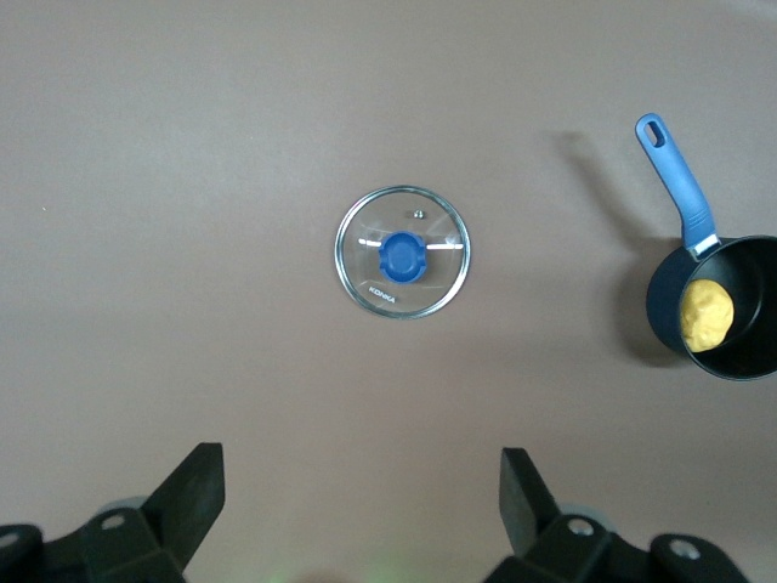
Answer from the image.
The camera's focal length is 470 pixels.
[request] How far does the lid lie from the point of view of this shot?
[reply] That's 55.0 centimetres.
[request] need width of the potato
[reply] roughly 6.5 centimetres
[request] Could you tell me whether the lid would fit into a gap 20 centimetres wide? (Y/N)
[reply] Y
